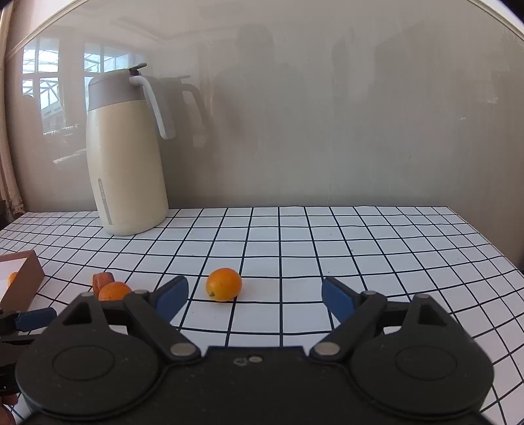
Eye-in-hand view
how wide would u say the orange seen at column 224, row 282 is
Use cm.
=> 3.5 centimetres
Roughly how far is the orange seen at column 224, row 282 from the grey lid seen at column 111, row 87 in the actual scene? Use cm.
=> 32.2 centimetres
